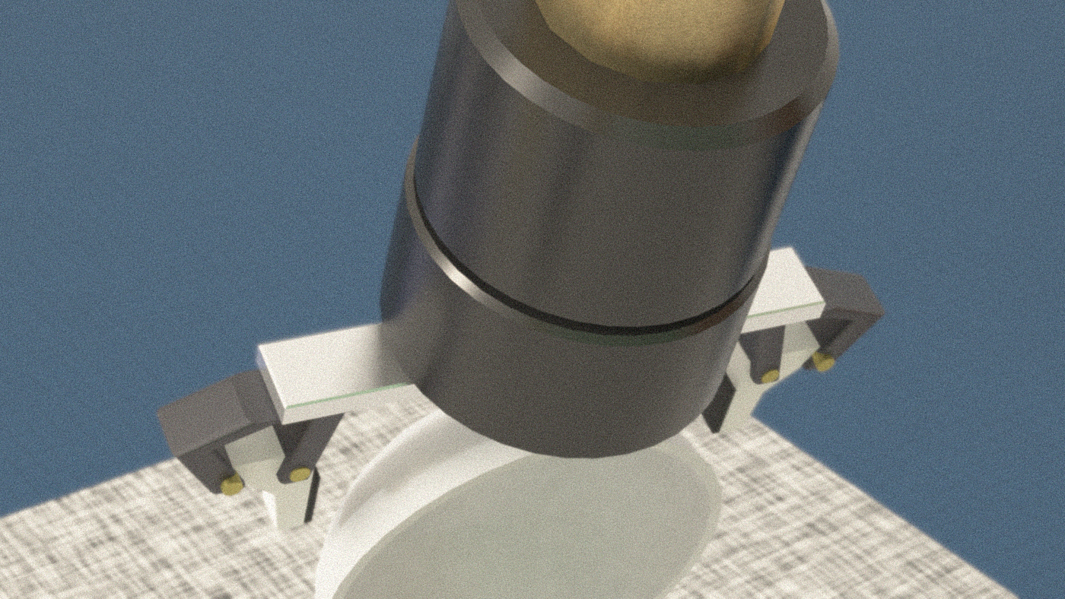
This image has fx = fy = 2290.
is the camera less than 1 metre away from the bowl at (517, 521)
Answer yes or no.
yes
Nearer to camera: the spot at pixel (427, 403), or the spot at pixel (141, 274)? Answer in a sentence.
Pretty sure it's the spot at pixel (427, 403).
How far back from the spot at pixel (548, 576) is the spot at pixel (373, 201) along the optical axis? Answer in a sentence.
The gap is 2.11 metres.
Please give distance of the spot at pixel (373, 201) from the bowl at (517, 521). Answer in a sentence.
The distance is about 2.13 metres.
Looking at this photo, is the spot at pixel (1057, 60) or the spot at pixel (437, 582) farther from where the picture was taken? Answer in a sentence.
The spot at pixel (1057, 60) is further.
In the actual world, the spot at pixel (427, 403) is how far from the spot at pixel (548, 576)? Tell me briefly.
Close to 0.28 metres.
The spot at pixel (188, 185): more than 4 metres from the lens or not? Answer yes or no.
no
